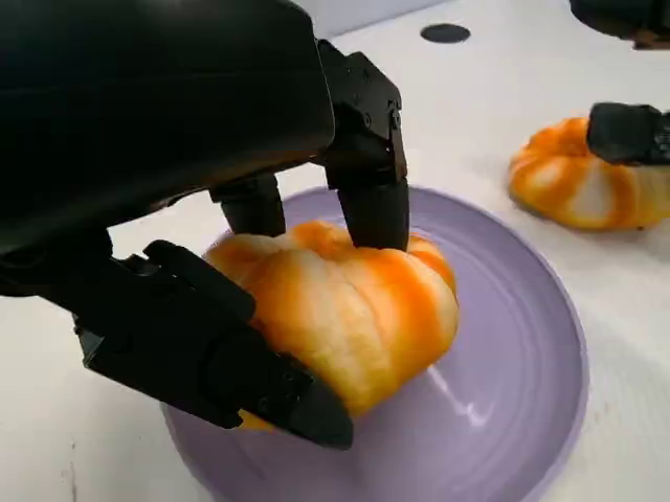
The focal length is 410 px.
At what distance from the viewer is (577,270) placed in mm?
238

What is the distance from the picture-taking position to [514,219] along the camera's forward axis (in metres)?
0.266

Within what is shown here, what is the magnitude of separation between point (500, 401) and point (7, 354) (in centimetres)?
26.2

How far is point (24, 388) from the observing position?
213 mm

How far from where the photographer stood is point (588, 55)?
0.395m

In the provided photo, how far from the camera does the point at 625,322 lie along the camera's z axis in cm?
21.5

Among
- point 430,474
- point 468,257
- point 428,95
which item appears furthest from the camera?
point 428,95

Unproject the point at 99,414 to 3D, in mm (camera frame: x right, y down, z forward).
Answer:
(-119, 80, 201)

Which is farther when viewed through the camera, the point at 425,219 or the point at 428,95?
the point at 428,95

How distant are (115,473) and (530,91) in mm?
403

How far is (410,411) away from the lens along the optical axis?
7.38 inches

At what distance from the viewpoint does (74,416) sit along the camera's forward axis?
0.202 m

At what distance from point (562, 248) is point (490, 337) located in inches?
3.39

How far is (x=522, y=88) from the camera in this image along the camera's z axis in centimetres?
36.6

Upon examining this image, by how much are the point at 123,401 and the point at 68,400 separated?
0.029 m

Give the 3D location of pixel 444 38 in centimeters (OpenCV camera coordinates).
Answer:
(11.1, -23.1, 43.8)

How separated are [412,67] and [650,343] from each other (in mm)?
310

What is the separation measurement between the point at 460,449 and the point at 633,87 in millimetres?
356

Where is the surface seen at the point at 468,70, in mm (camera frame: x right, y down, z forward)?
(122, -174, 390)

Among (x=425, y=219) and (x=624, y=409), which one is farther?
(x=425, y=219)

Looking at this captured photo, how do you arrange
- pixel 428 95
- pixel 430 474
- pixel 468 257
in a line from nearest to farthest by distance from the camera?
pixel 430 474, pixel 468 257, pixel 428 95

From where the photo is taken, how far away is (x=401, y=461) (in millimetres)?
174

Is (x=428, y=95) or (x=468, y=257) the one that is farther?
(x=428, y=95)
